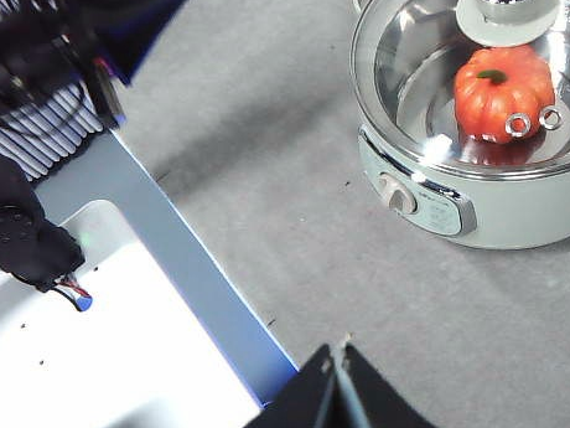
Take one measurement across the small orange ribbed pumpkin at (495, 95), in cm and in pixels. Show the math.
True size ≈ 7.8 cm
Edges: (454, 98), (554, 93)
Size in the image = √((554 − 454)² + (98 − 93)²) = 100 px
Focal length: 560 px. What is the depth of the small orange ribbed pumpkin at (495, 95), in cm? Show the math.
Distance = focal length × true size ÷ size in the image = 560 × 7.8 ÷ 100 = 43.7 cm
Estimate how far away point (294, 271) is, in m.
0.537
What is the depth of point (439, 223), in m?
0.445
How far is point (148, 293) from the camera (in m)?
0.560
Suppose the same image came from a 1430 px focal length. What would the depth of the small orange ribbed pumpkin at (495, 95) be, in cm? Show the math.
Distance = focal length × true size ÷ size in the image = 1430 × 7.8 ÷ 100 = 111.5 cm
